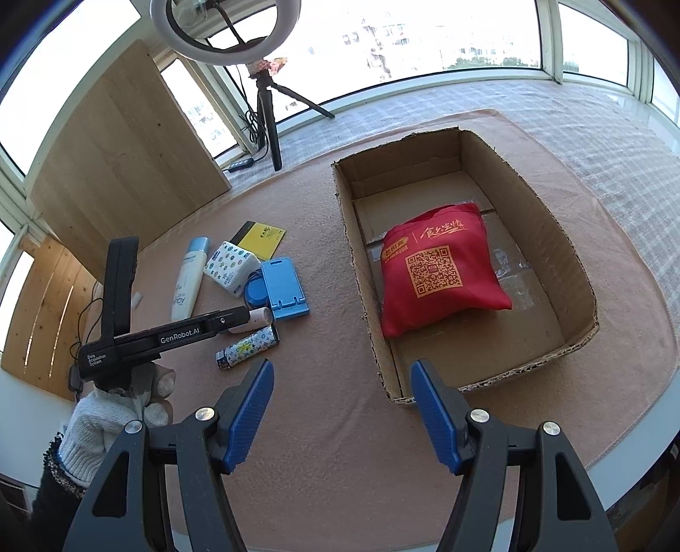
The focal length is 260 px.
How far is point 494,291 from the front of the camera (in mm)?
173

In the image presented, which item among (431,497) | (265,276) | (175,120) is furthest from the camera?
(175,120)

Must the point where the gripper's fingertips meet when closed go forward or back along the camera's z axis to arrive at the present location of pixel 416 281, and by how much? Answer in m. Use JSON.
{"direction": "forward", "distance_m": 0.058}

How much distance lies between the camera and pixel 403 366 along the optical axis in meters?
0.207

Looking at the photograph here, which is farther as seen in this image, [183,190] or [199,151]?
[183,190]

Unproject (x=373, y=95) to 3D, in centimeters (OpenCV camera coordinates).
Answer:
(7.3, -44.6, 45.9)

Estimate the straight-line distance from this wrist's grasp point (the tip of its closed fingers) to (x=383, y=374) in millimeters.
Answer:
35

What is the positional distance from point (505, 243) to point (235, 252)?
0.310 metres

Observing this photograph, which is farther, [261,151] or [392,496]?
[261,151]

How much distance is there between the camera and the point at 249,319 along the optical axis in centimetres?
25.9

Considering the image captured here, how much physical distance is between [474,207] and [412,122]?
289mm

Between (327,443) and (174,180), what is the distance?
1.734 ft

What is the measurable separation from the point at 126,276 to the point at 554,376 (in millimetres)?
356

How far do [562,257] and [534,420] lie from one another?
13.3cm

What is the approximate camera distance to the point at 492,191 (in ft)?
0.769

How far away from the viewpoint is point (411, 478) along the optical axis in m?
0.164

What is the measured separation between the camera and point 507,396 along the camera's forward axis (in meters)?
0.168

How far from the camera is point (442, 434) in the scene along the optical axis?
0.070 meters

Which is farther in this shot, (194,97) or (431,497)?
(194,97)

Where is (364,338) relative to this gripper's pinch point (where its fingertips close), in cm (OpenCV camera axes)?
(2.0, 0.3, 10.5)

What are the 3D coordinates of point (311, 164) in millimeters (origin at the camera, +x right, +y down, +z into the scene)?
(-50, -218, 397)

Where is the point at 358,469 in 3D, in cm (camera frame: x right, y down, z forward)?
(1.4, 14.3, 18.0)

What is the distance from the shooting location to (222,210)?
42.5 centimetres

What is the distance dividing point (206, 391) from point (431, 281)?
26.5cm

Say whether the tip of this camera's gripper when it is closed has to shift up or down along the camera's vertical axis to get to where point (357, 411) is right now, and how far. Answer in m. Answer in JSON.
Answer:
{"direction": "down", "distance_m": 0.062}

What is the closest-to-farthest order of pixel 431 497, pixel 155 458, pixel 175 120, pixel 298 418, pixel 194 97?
pixel 155 458 → pixel 431 497 → pixel 298 418 → pixel 175 120 → pixel 194 97

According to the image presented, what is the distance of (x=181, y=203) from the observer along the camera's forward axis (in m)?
0.455
